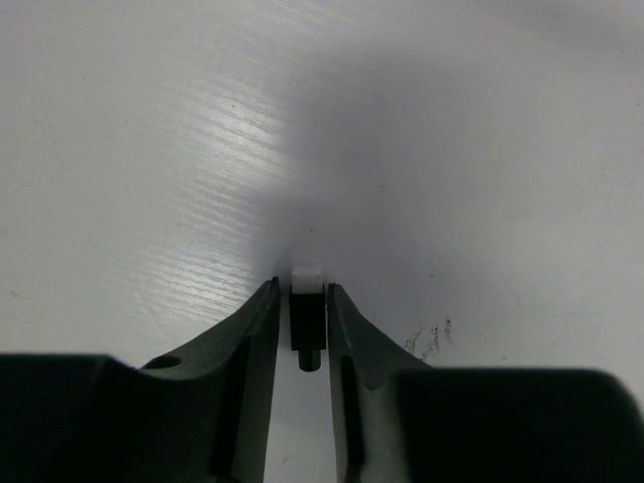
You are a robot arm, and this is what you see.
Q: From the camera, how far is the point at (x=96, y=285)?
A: 150 millimetres
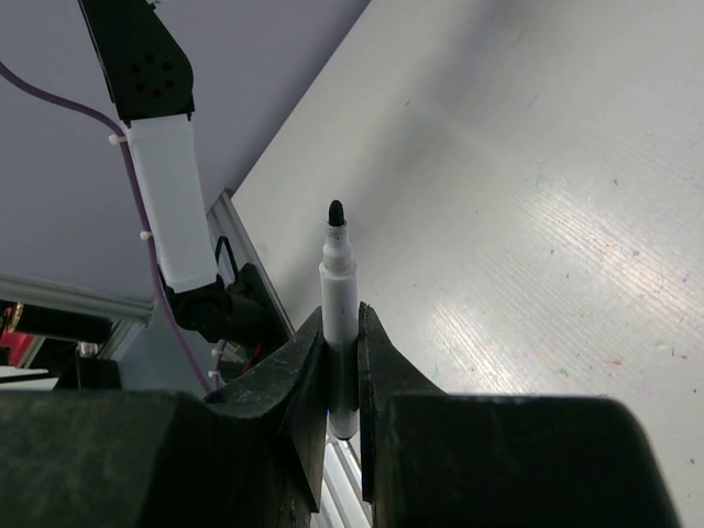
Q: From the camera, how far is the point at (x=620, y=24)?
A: 395 millimetres
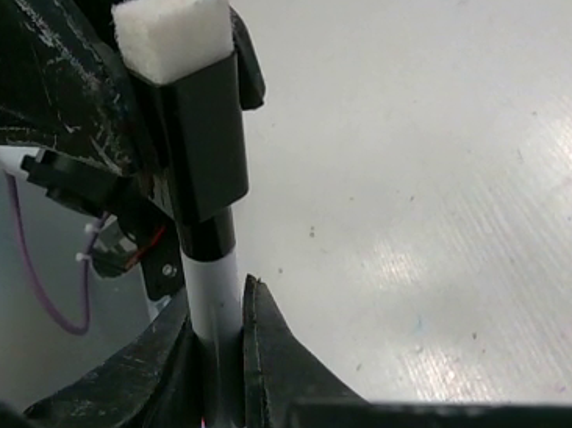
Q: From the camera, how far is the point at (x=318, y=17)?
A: 572 millimetres
